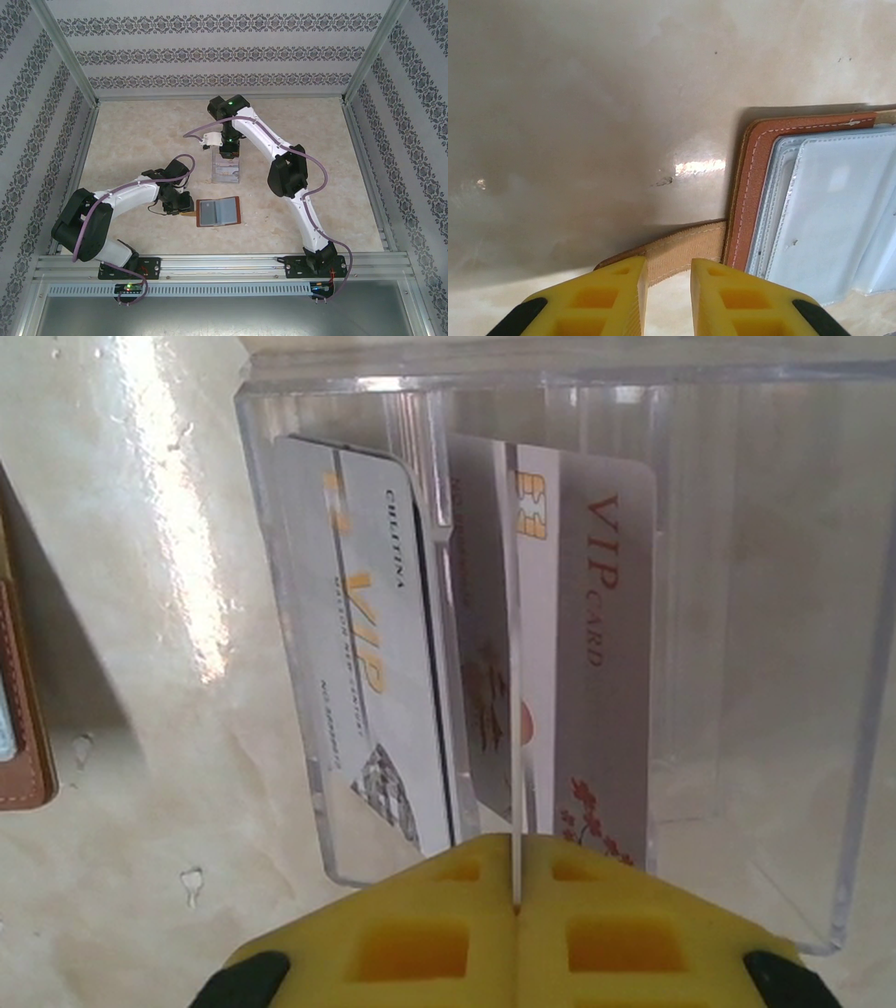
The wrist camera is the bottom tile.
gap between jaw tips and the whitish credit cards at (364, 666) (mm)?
68
